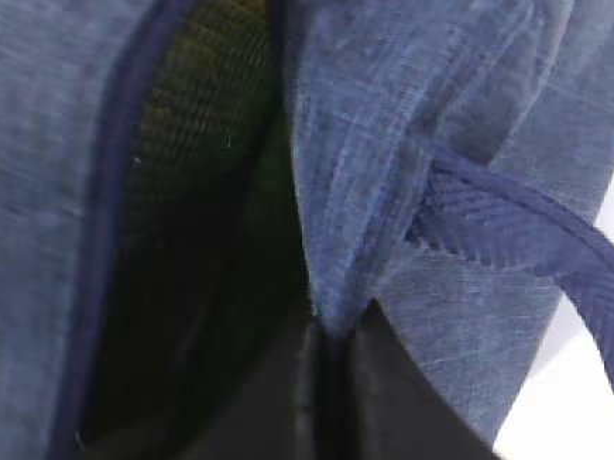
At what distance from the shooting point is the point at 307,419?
82mm

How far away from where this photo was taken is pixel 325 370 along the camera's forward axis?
104 millimetres

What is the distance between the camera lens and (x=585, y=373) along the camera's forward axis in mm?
291

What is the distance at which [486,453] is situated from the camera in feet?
0.245

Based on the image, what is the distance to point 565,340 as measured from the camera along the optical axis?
29.5cm

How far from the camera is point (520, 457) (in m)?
0.307

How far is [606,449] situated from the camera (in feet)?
0.939

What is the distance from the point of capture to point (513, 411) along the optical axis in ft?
1.012
